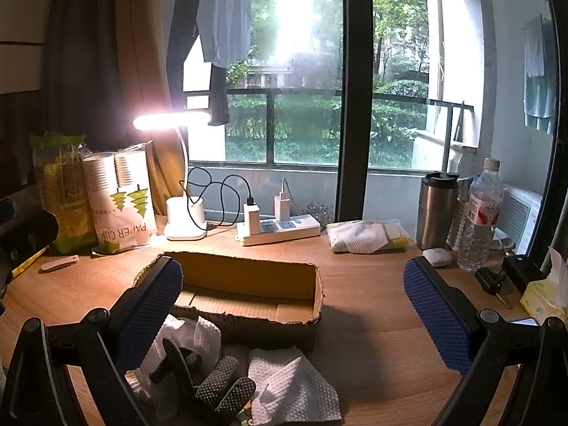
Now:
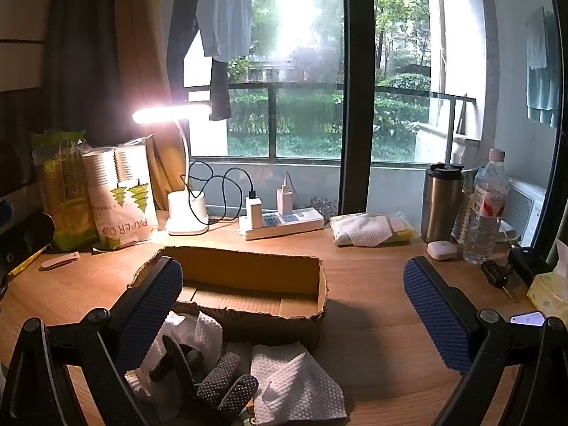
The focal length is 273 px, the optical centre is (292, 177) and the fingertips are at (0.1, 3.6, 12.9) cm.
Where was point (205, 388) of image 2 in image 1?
[204, 389]
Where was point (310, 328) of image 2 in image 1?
[306, 333]
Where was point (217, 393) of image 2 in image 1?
[215, 395]
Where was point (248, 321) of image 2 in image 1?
[245, 326]
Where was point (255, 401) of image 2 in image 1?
[253, 403]
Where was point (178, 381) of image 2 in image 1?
[176, 382]
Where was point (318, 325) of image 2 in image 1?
[313, 329]
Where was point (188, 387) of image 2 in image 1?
[186, 388]
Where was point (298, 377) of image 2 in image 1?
[294, 380]
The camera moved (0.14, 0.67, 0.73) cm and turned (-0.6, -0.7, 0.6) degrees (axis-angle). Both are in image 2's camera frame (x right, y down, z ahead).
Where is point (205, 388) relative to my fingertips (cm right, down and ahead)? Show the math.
Match in image 1: (204, 389)
Lens distortion: too large to triangulate
Estimated depth ≈ 20.1 cm
Right of the camera ≈ -8.6 cm
Down from the camera ≈ 20.9 cm
Offset = (right, down, depth) − fingertips = (-8.6, 20.9, 20.1) − (0.1, 3.6, 12.9) = (-8.7, 17.3, 7.2) cm
Would closing now pinch that exact spot? no
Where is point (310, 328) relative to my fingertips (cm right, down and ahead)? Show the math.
Match in image 1: (306, 333)
Lens distortion: too large to triangulate
Estimated depth ≈ 27.9 cm
Right of the camera ≈ 2.0 cm
Down from the camera ≈ 17.3 cm
Offset = (right, down, depth) − fingertips = (2.0, 17.3, 27.9) − (0.1, 3.6, 12.9) = (1.9, 13.7, 15.0) cm
Would closing now pinch that exact spot? no
